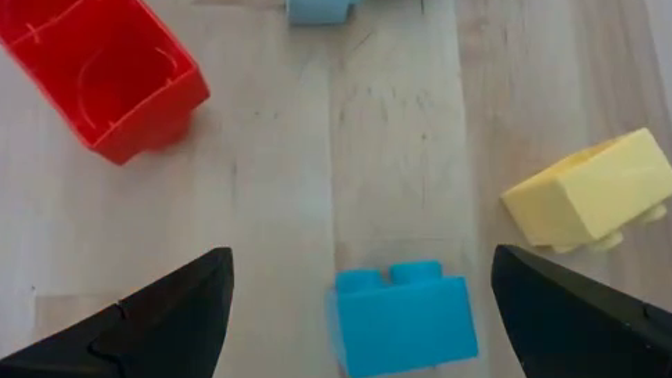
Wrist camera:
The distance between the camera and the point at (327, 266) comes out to 0.137 m.
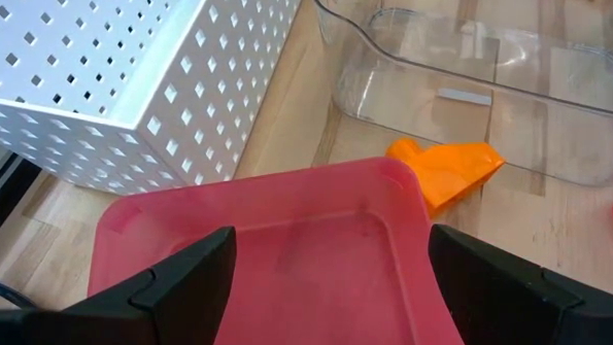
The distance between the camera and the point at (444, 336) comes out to 0.208 m.
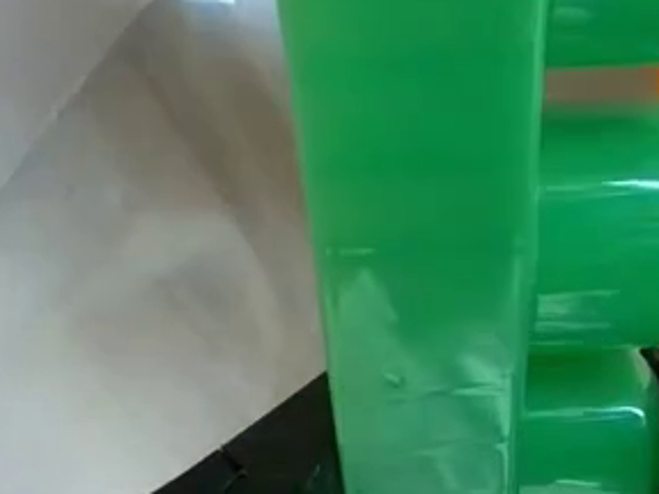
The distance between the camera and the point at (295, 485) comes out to 0.069 m.
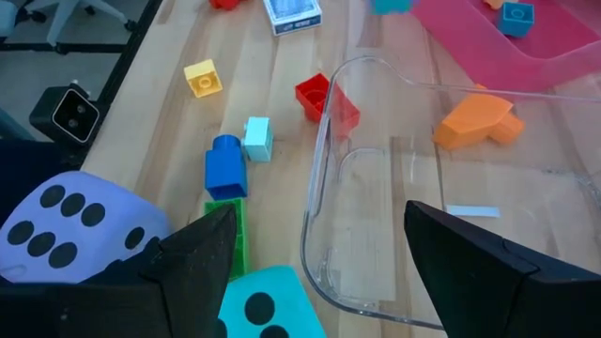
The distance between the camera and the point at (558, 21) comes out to 0.371 m.
